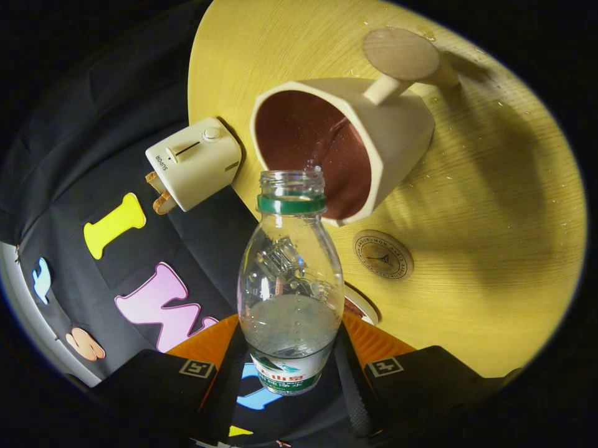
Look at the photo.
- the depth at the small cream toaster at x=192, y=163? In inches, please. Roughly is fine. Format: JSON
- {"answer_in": 11}
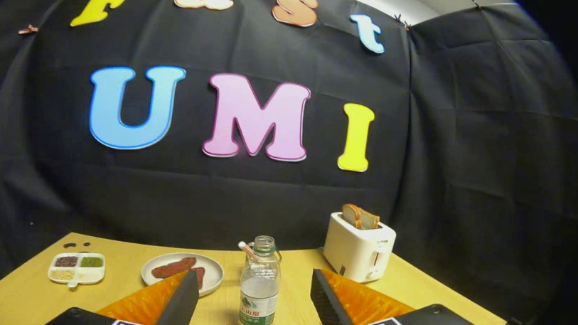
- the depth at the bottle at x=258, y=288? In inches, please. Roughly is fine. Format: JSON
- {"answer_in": 11}
